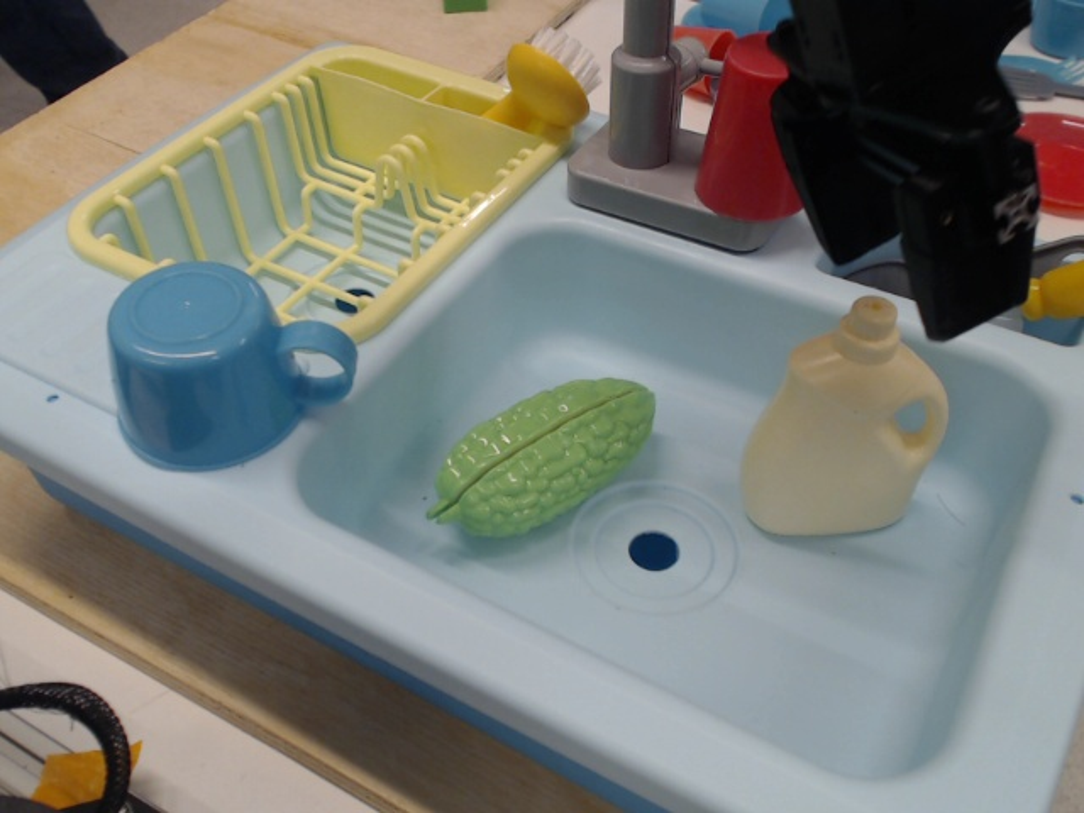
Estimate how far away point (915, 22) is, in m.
0.24
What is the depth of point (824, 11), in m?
0.24
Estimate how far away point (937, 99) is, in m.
0.23
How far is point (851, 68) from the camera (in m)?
0.24
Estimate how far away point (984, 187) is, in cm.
23.1
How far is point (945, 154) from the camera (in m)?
0.23
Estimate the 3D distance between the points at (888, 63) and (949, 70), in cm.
1.4
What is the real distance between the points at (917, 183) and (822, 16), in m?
0.04
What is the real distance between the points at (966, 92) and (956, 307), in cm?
5.2
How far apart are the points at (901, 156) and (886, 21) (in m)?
0.03
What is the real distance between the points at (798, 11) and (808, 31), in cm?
0.5
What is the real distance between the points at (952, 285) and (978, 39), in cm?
5.8
